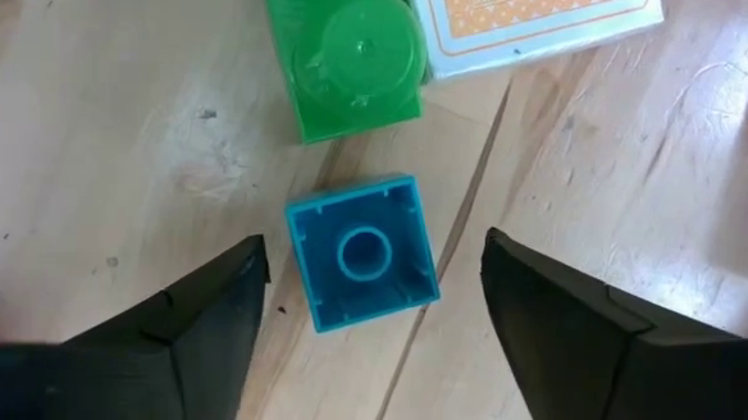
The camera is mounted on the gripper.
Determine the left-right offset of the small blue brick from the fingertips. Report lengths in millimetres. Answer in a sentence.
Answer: Taken left-right from the claw, the small blue brick is located 6 millimetres to the left.
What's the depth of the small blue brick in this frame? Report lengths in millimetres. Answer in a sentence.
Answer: The picture puts the small blue brick at a depth of 111 millimetres.
